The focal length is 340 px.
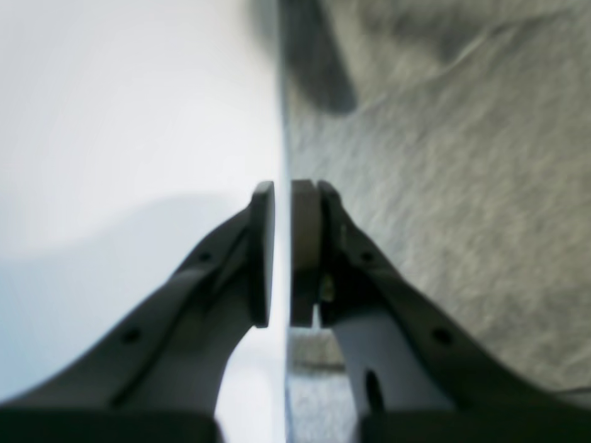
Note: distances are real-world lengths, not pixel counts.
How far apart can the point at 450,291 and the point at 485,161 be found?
0.196 feet

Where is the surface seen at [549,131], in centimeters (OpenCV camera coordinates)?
(10.5, -3.7, 14.3)

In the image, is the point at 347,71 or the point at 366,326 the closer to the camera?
the point at 366,326

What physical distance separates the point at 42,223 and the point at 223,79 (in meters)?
0.121

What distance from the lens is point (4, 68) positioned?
0.162m

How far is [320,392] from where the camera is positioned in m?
0.159

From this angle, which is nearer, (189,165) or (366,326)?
(366,326)

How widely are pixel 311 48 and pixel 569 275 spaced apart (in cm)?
14.9

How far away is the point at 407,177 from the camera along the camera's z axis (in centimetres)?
15.2

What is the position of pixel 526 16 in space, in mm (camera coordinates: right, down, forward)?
(91, -81, 135)

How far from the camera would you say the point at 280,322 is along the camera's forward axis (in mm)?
165

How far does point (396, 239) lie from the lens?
156 millimetres

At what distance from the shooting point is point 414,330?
0.211 ft

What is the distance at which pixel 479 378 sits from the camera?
0.181ft

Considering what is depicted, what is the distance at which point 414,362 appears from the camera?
0.060m

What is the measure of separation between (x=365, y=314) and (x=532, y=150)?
117 millimetres

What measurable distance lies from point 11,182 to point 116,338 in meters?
0.165

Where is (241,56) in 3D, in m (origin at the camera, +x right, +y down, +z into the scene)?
(-0.023, -0.071, 0.147)

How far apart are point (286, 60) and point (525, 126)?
0.341ft

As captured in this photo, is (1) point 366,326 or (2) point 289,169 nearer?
(1) point 366,326

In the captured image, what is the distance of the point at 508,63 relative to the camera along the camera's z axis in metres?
0.140
